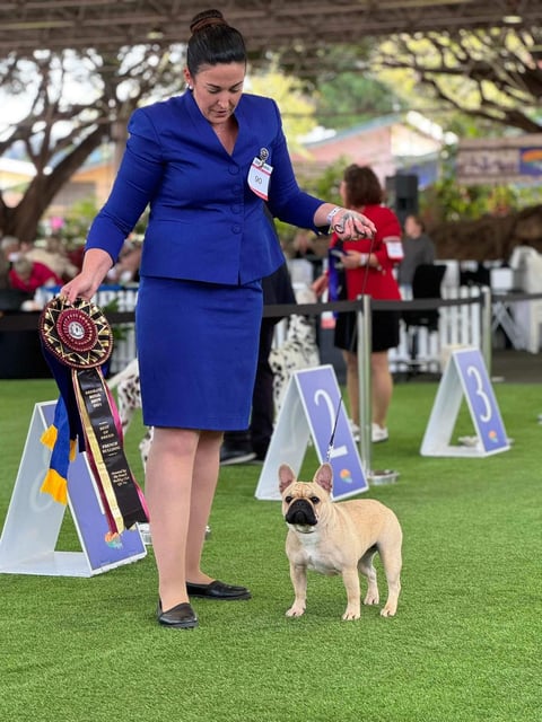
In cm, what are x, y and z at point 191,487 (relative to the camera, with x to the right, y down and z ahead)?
(-24, 39, 396)

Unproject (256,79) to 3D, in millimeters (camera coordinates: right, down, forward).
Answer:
(-506, -10108, 46750)

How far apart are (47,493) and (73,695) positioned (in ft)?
5.26

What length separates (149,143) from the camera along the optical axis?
3.60m

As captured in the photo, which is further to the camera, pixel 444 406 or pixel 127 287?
pixel 127 287

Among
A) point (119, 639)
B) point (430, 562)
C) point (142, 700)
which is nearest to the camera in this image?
point (142, 700)

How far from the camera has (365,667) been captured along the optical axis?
11.1ft

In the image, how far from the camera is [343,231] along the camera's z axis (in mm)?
3818

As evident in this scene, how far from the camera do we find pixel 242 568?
189 inches

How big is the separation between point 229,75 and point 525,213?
946 inches

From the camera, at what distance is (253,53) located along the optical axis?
82.3 ft

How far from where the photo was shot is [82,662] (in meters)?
3.51

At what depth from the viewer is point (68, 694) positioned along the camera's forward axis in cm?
322

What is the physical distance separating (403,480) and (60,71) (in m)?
23.8

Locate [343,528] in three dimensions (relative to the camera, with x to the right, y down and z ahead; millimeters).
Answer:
(214, 492, 3820)

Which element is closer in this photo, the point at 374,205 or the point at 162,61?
the point at 374,205

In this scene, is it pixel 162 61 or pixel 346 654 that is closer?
pixel 346 654

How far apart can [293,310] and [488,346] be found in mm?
2978

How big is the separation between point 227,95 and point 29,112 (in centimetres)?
2752

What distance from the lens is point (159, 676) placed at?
3.35 metres

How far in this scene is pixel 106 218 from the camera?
12.2 ft

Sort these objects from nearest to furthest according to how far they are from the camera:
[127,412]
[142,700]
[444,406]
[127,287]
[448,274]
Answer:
[142,700], [127,412], [444,406], [127,287], [448,274]

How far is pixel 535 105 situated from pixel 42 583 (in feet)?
84.0
